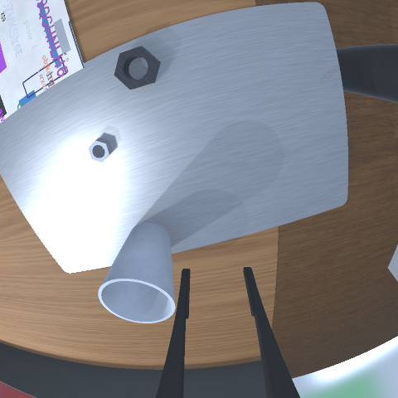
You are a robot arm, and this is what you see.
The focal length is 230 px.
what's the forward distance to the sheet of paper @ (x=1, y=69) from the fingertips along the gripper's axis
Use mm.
around 99 mm
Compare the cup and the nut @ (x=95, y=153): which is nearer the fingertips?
the cup
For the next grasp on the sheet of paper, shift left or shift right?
left
